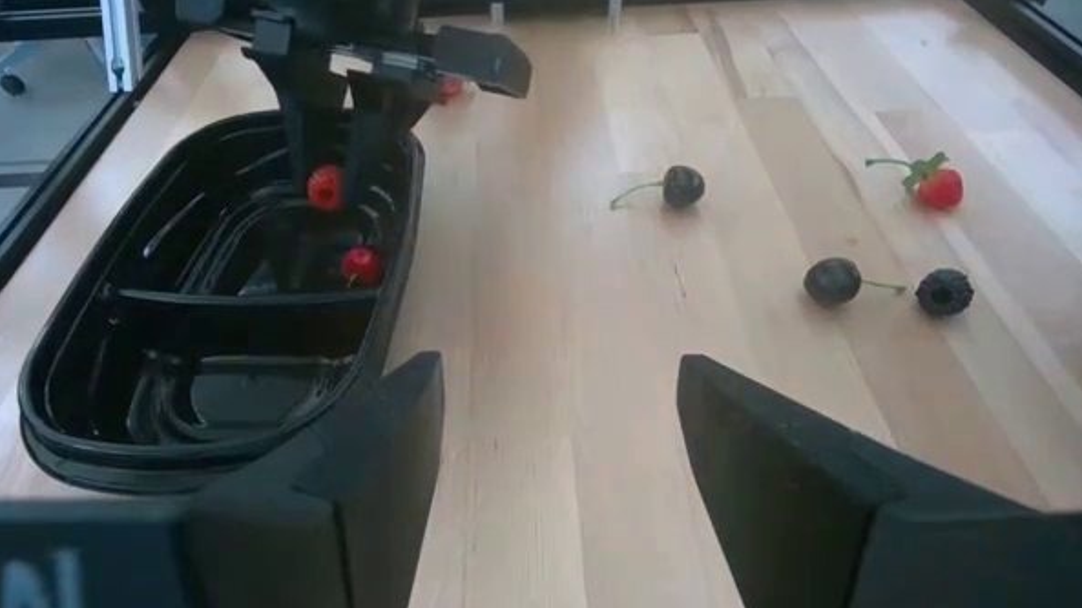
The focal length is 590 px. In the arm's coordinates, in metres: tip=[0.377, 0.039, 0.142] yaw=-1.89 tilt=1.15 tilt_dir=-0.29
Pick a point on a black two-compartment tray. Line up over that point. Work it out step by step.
Black two-compartment tray: pixel (212, 338)
Where the gripper would land: below the picture
Offset right in the picture ≈ -0.166 m
Offset up in the picture ≈ 0.127 m
Picture right, in the arm's axes = (cos(yaw), sin(yaw)) = (cos(-1.89), sin(-1.89)) = (-0.314, -0.949)
Picture up, in the arm's axes = (-sin(yaw), cos(yaw)) = (0.949, -0.314)
Move = offset right × picture right + offset up × picture up = -0.166 × (-0.314, -0.949) + 0.127 × (0.949, -0.314) = (0.173, 0.118) m
Goal = tip + move = (0.377, 0.039) + (0.173, 0.118) = (0.550, 0.157) m
Length of the move = √(0.173² + 0.118²) = 0.209 m
Lined up to begin with (within 0.02 m)? 0.209 ≥ 0.02, so no
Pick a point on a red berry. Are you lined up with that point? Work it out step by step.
Red berry: pixel (325, 194)
Where the gripper would land: below the picture
Offset right in the picture ≈ -0.116 m
Offset up in the picture ≈ 0.199 m
Picture right, in the arm's axes = (cos(yaw), sin(yaw)) = (cos(-1.89), sin(-1.89)) = (-0.314, -0.949)
Picture up, in the arm's axes = (-sin(yaw), cos(yaw)) = (0.949, -0.314)
Move = offset right × picture right + offset up × picture up = -0.116 × (-0.314, -0.949) + 0.199 × (0.949, -0.314) = (0.225, 0.048) m
Goal = tip + move = (0.377, 0.039) + (0.225, 0.048) = (0.602, 0.087) m
Length of the move = √(0.225² + 0.048²) = 0.230 m
Lined up (within 0.02 m)? 0.230 ≥ 0.02, so no
